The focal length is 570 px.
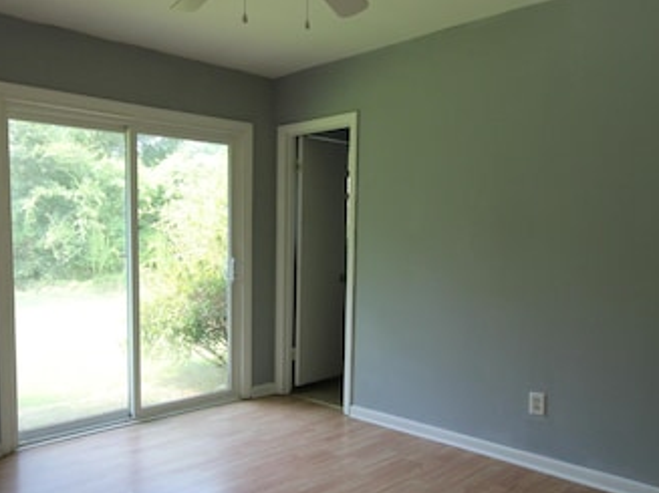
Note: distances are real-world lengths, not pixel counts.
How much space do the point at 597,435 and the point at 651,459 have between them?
0.78ft

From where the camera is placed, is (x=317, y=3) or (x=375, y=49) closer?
(x=317, y=3)

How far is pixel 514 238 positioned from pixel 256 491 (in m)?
1.97

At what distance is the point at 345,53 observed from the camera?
405cm

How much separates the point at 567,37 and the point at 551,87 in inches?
9.5

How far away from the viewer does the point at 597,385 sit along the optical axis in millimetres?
3178

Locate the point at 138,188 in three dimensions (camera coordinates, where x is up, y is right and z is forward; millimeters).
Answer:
(386, -1275, 3638)

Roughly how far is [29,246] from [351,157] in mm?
2203

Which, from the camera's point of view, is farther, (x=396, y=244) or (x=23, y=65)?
(x=396, y=244)

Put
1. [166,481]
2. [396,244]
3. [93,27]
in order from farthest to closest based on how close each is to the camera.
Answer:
[396,244] > [93,27] > [166,481]

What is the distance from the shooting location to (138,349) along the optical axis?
3625mm

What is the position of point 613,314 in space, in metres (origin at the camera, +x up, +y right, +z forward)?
(-0.36, 1.36, 3.14)

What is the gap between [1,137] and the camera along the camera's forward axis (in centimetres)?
294

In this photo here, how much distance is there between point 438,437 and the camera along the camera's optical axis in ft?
12.1

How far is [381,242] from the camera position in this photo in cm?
395

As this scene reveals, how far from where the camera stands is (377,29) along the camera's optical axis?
361 cm

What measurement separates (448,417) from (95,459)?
2.15m

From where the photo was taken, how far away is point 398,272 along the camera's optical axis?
12.7 feet

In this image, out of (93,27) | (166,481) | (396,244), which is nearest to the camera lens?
(166,481)

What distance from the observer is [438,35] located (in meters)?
3.70

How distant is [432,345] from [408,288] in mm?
387

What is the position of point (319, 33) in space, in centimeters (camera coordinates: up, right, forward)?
(127, -10, 361)

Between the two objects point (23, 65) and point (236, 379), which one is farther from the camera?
point (236, 379)
